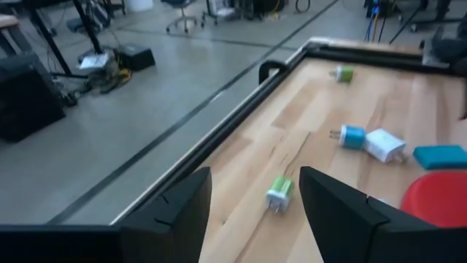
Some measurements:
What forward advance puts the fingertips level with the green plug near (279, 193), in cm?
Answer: Roughly 16.0 centimetres ahead of the tips.
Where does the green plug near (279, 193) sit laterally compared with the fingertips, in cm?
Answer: 4.5 centimetres right.
